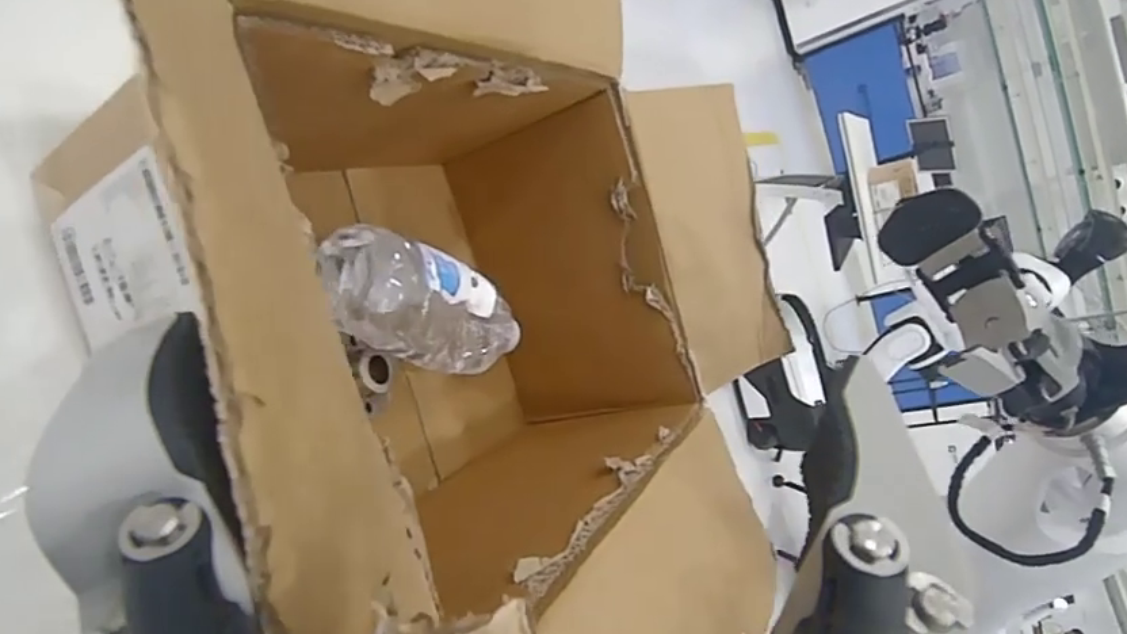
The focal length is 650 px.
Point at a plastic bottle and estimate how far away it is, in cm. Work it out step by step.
Location: (409, 301)
Edges: (395, 355), (435, 250)
Span in pixels = √((435 − 395)² + (355 − 250)²) = 112 px
Physical span ≈ 6.7 cm
Distance = focal length × physical span ÷ span in pixels = 650 × 6.7 ÷ 112 = 38.9 cm
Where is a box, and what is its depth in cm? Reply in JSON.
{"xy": [409, 48], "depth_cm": 27.1}
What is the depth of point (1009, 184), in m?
5.11
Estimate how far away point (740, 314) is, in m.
0.51
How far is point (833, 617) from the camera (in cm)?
7.5
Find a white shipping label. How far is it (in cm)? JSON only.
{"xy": [119, 236], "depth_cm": 23.7}
